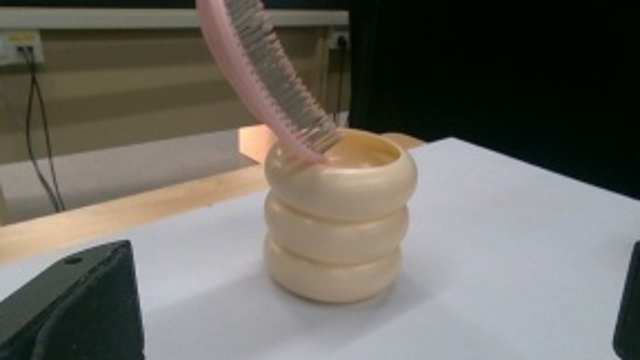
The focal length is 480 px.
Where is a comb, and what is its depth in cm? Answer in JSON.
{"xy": [258, 58], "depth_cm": 24.6}
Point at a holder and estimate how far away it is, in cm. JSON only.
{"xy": [338, 218], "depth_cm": 30.1}
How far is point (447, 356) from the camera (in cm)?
30.5
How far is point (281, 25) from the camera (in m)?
1.702
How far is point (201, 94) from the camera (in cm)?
165.1
